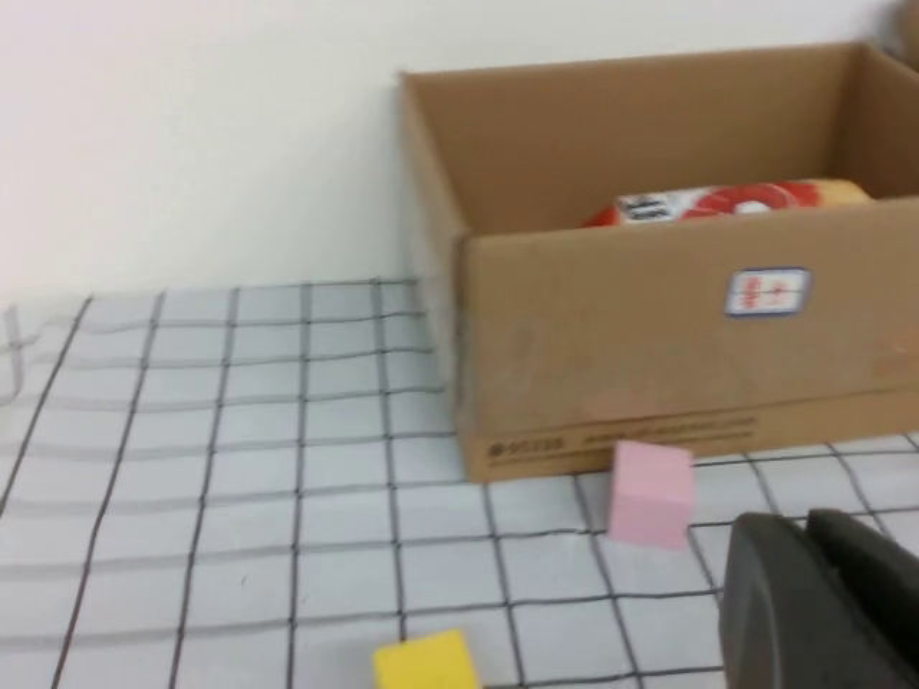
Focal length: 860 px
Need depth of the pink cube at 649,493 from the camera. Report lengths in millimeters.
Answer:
406 millimeters
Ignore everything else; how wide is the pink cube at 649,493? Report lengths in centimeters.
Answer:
3.8 centimeters
